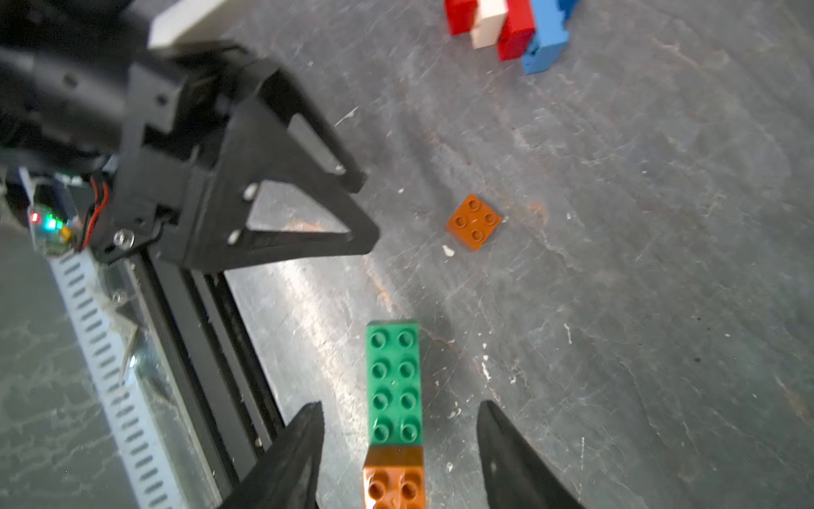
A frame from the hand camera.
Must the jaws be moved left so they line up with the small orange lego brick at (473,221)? No
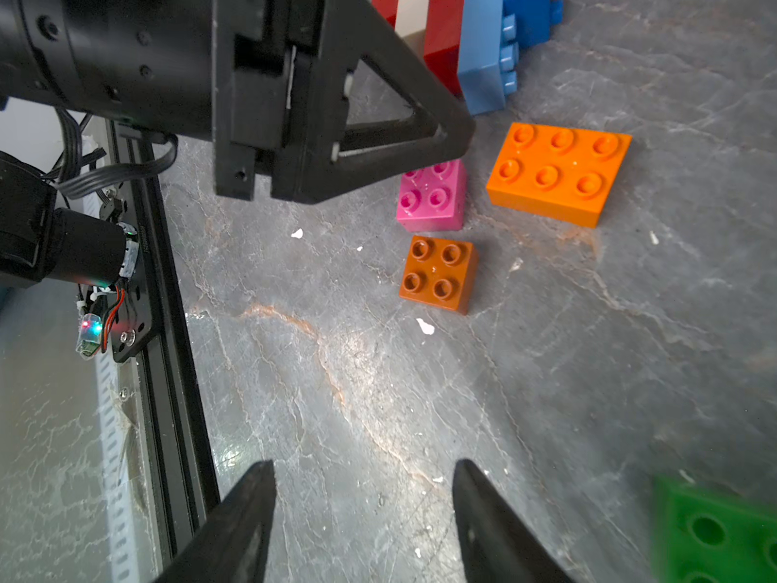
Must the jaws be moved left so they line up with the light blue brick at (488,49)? No
